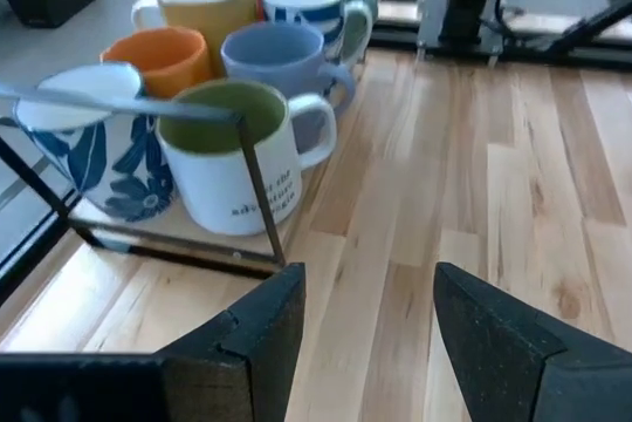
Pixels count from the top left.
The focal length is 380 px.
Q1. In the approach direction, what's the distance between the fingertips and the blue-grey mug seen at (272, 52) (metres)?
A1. 0.288 m

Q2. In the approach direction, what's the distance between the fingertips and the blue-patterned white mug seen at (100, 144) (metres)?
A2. 0.155 m

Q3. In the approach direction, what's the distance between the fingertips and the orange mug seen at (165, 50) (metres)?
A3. 0.285 m

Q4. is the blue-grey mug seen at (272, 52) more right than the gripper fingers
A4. No

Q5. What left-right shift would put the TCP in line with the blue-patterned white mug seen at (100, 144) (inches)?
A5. Left 6.8 in

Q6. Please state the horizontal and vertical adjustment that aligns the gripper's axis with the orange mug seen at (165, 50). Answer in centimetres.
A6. Left 17.5 cm and up 7.9 cm

